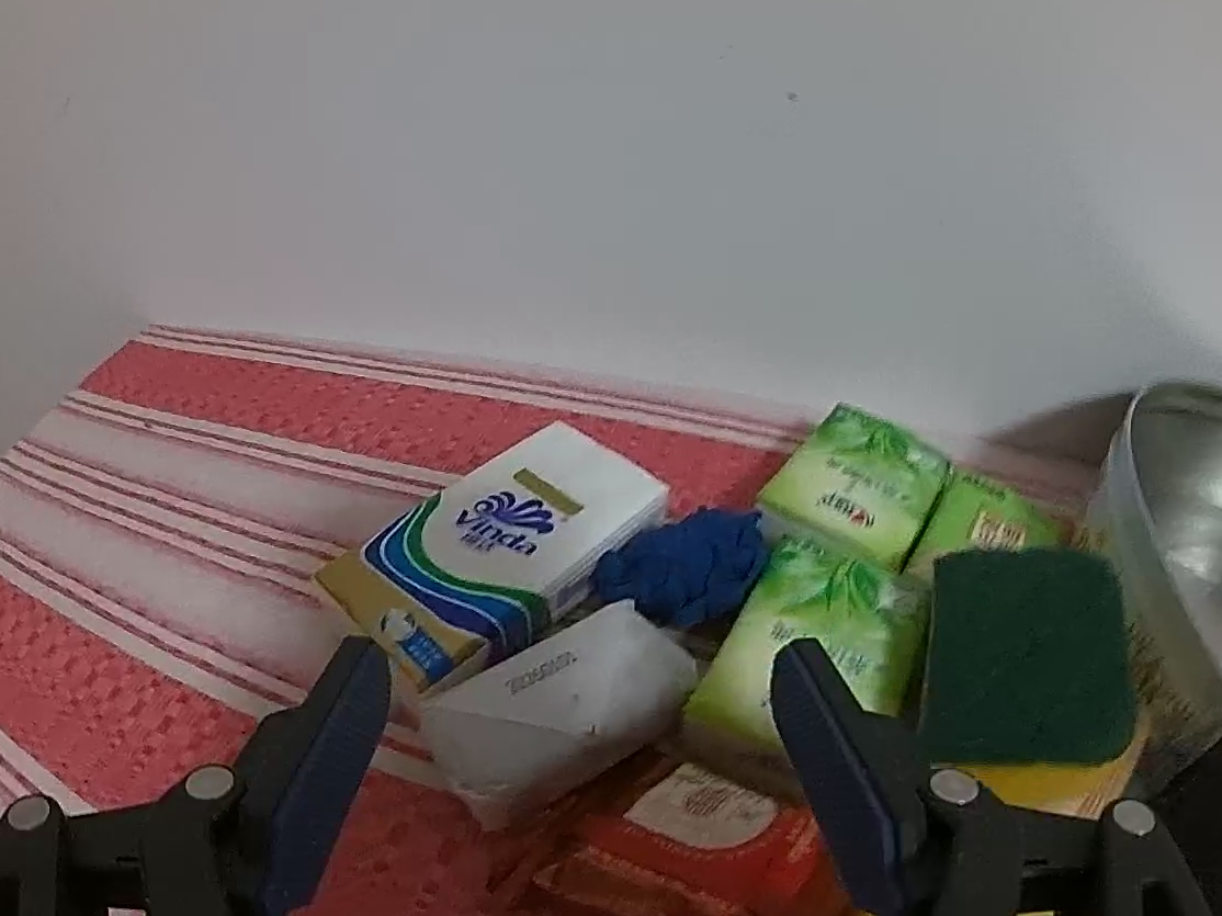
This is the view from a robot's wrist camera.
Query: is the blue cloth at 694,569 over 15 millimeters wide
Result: yes
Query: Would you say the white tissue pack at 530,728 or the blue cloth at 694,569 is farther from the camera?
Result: the blue cloth
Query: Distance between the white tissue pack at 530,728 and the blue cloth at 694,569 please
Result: about 0.07 meters
